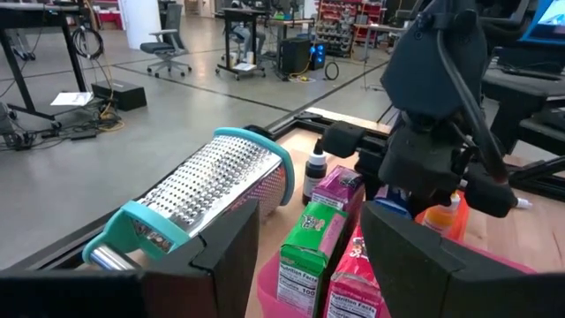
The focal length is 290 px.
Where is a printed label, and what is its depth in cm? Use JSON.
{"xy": [297, 288], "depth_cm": 24.4}
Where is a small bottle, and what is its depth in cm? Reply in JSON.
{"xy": [316, 167], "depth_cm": 44.4}
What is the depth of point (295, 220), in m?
0.45
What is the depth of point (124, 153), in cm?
231.9
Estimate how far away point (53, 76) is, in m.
3.77
